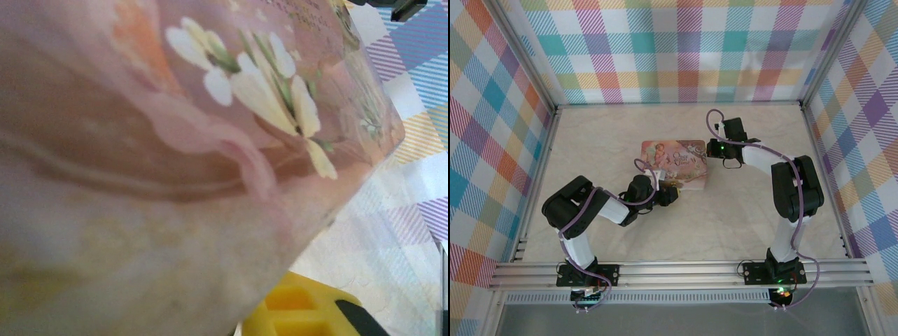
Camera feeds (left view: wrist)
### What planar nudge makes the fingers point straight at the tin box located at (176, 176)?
left by 0.4 in, up by 1.9 in

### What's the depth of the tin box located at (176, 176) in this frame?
2.1 in

